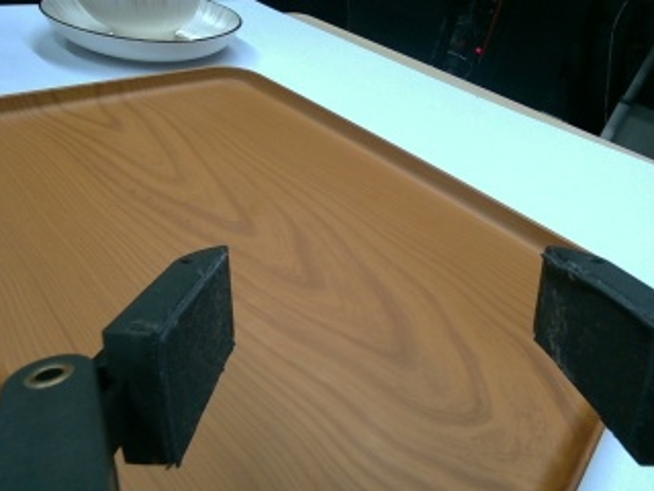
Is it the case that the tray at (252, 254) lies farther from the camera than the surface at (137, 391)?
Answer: Yes
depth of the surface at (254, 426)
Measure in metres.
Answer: 0.159 metres
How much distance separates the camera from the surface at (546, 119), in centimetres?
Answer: 50.8 centimetres
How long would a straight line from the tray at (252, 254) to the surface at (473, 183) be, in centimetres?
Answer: 18.1 centimetres
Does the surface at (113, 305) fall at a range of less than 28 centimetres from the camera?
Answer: Yes
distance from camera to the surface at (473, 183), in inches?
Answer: 12.7 inches
